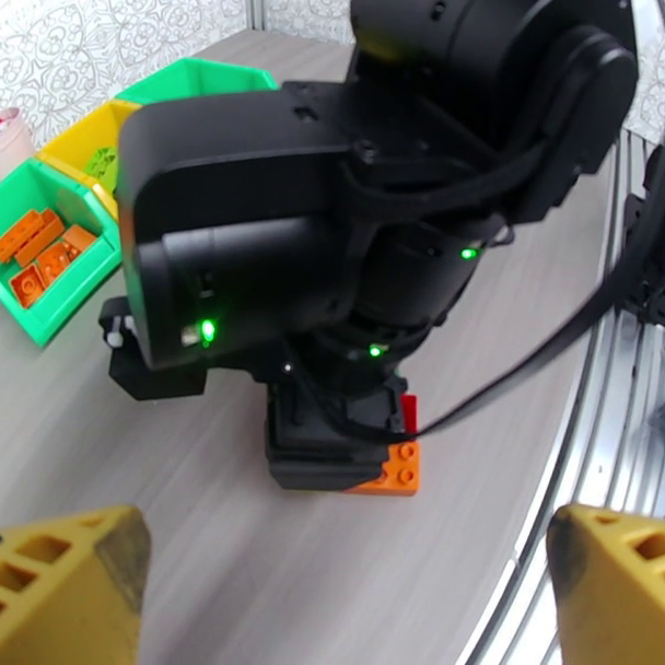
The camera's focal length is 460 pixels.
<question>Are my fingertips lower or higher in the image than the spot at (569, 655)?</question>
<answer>Higher</answer>
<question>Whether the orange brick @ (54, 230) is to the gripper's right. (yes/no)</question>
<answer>No</answer>
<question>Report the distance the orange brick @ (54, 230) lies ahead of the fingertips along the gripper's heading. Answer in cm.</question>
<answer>33.6</answer>
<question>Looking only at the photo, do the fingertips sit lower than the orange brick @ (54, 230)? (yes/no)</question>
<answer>Yes</answer>
